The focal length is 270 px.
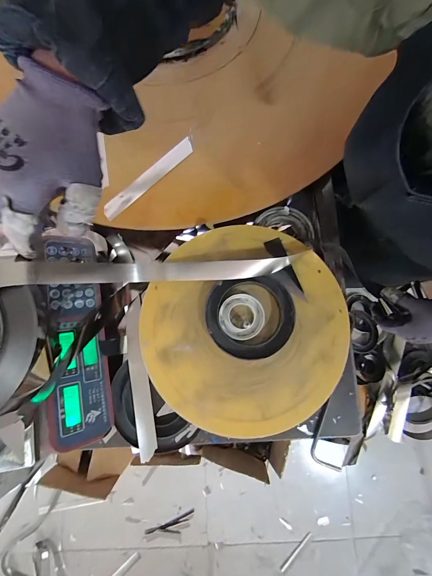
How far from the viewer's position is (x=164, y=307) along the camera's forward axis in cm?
43.9

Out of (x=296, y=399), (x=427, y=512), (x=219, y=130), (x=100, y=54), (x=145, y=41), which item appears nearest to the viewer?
(x=100, y=54)

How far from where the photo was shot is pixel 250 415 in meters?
0.412

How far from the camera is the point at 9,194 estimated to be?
200 mm

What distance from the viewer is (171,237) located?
514mm

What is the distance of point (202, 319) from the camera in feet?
1.444

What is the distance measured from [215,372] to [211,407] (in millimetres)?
51

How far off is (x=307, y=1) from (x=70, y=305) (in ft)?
1.467

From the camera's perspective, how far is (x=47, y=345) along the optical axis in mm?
385

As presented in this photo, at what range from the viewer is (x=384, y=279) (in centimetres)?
54.6

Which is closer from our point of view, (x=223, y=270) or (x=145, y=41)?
(x=145, y=41)

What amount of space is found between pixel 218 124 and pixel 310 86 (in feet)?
0.601

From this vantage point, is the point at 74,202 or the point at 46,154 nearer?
the point at 46,154

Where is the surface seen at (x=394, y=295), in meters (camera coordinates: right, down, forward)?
(0.295, 0.013, 0.442)

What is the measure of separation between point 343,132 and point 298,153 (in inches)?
3.31

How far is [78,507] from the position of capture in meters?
1.092

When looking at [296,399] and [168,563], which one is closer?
[296,399]

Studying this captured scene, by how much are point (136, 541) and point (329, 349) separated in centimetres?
120.0

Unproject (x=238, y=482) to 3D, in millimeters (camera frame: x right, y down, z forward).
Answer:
(94, 806, 1107)

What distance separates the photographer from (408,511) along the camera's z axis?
102.0cm

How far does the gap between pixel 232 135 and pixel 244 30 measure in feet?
0.619

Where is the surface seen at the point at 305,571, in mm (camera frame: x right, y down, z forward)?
(340, 1079, 1020)

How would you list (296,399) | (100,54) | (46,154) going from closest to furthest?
(100,54) < (46,154) < (296,399)
